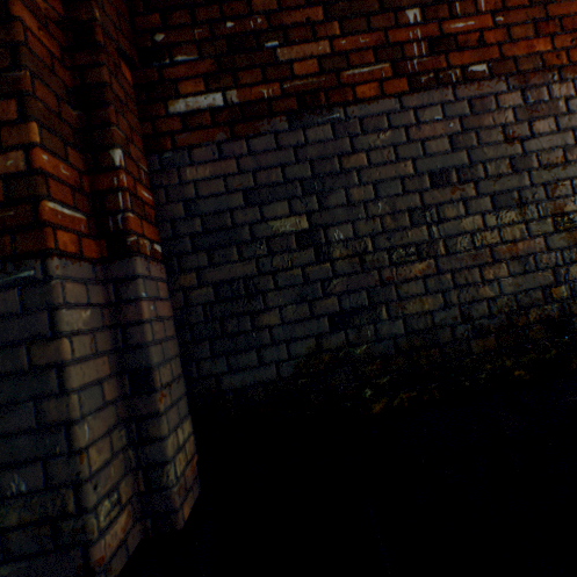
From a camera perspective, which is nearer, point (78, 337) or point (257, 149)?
point (78, 337)

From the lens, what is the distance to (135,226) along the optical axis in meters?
1.60

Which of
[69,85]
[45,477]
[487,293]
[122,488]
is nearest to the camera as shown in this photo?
[45,477]

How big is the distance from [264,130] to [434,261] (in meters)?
1.16

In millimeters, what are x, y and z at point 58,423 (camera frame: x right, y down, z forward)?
(-732, 426, 1253)

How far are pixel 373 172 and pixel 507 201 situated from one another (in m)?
0.76

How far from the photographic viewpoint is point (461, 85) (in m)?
1.98

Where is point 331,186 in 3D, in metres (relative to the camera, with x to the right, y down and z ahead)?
(0.24, -0.56, 1.97)

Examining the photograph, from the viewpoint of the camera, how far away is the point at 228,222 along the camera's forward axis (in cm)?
197

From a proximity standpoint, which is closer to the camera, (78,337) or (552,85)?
(78,337)

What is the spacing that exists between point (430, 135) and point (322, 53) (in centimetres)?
74

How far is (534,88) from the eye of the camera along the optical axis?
198 cm

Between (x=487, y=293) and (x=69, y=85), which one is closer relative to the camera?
(x=69, y=85)

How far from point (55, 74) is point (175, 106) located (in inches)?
23.7

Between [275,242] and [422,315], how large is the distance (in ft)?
2.85

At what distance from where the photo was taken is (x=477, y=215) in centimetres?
197

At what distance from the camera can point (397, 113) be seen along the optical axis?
198 cm

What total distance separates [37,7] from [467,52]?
2065 millimetres

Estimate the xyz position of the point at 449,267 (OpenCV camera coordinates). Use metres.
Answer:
(0.88, -0.12, 1.96)

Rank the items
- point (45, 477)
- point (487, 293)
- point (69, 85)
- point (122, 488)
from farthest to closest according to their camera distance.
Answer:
1. point (487, 293)
2. point (69, 85)
3. point (122, 488)
4. point (45, 477)

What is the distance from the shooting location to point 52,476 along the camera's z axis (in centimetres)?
125

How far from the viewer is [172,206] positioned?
6.46 ft

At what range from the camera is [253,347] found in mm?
1952
